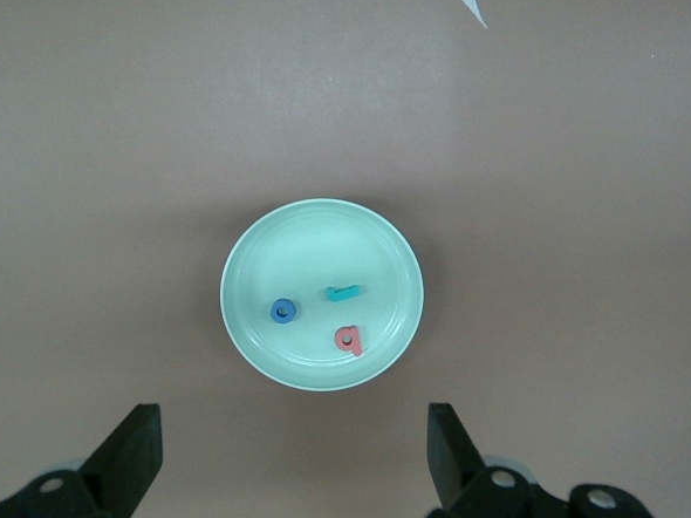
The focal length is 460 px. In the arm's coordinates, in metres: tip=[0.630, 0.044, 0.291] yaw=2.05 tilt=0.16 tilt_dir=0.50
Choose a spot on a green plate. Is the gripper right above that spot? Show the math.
Green plate: pixel (309, 247)
Spot straight below the gripper: (312, 232)
Gap right in the image ≈ -0.003 m
Gap up in the image ≈ -0.015 m
Image right, in the arm's axes = (cos(yaw), sin(yaw)) = (cos(2.05), sin(2.05)) = (-0.461, 0.887)
Image up, in the arm's axes = (-sin(yaw), cos(yaw)) = (-0.887, -0.461)
Move = gap right · image right + gap up · image up = -0.003 · (-0.461, 0.887) + (-0.015) · (-0.887, -0.461) = (0.015, 0.004) m
New position = tip + move = (0.630, 0.044) + (0.015, 0.004) = (0.645, 0.048) m
Distance to move = √(0.015² + 0.004²) = 0.016 m
Lined up (within 0.02 m)? 0.016 < 0.02, so yes
